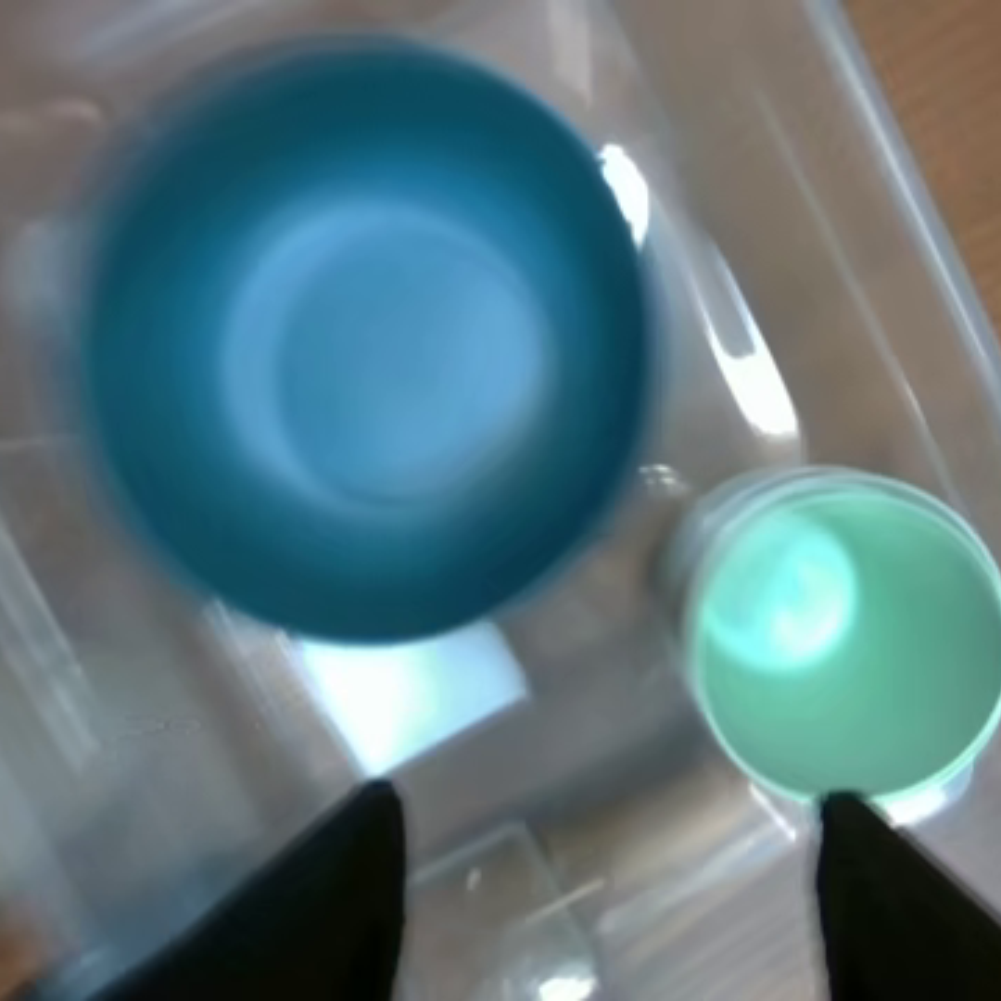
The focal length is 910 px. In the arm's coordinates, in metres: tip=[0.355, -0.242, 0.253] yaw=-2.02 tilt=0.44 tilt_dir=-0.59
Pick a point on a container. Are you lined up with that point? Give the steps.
Container: pixel (48, 735)
Spot straight below the gripper: (570, 573)
Error right in the image ~ -0.201 m
Error up in the image ~ -0.065 m
Image right, in the arm's axes = (cos(yaw), sin(yaw)) = (cos(-2.02), sin(-2.02)) = (-0.434, -0.901)
Image up, in the arm's axes = (-sin(yaw), cos(yaw)) = (0.901, -0.434)
Move = error right * image right + error up * image up = -0.201 * (-0.434, -0.901) + (-0.065) * (0.901, -0.434) = (0.029, 0.209) m
New position = tip + move = (0.355, -0.242) + (0.029, 0.209) = (0.384, -0.033) m
Distance to move = sqrt(0.029**2 + 0.209**2) = 0.211 m
Lined up (within 0.02 m)? 0.211 >= 0.02, so no
